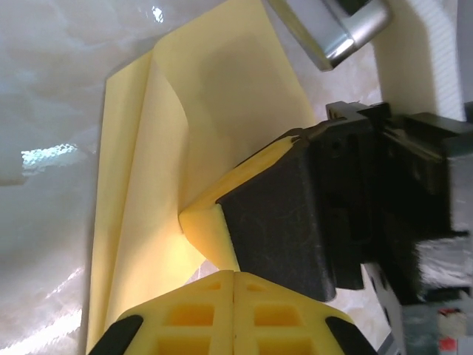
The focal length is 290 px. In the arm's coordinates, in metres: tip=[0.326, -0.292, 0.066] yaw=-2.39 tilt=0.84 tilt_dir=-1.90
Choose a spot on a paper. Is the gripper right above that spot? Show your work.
Paper: pixel (140, 185)
Spot straight below the gripper: (152, 247)
Error right in the image ≈ -0.005 m
Error up in the image ≈ 0.030 m
Image right, in the arm's axes = (cos(yaw), sin(yaw)) = (cos(-2.39), sin(-2.39)) = (-0.731, -0.683)
Image up, in the arm's axes = (-sin(yaw), cos(yaw)) = (0.683, -0.731)
Move = error right × image right + error up × image up = -0.005 × (-0.731, -0.683) + 0.030 × (0.683, -0.731) = (0.024, -0.019) m
Goal = tip + move = (0.326, -0.292) + (0.024, -0.019) = (0.350, -0.311) m
Distance to move = √(0.024² + (-0.019)²) = 0.031 m
Lined up (within 0.02 m)? 0.031 ≥ 0.02, so no
